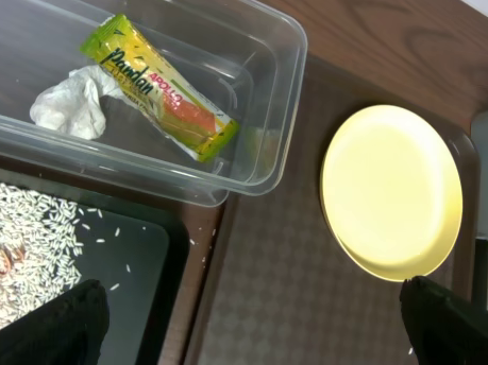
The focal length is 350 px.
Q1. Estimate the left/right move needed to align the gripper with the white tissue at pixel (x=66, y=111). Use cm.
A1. My estimate is 13.4 cm to the left.

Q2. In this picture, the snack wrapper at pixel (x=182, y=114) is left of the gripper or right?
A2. The snack wrapper at pixel (x=182, y=114)? left.

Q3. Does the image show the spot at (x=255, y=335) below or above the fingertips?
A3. The spot at (x=255, y=335) appears below the fingertips in the image.

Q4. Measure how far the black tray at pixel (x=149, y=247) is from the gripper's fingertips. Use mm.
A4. My estimate: 212 mm.

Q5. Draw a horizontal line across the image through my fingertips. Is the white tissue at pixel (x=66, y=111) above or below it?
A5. The white tissue at pixel (x=66, y=111) appears above the fingertips in the image.

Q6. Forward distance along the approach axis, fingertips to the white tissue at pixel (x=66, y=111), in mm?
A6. 170 mm ahead.

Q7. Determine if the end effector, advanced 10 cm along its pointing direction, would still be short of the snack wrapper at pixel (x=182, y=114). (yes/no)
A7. yes

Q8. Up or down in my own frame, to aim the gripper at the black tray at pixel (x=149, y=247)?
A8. It's down in the gripper's frame.

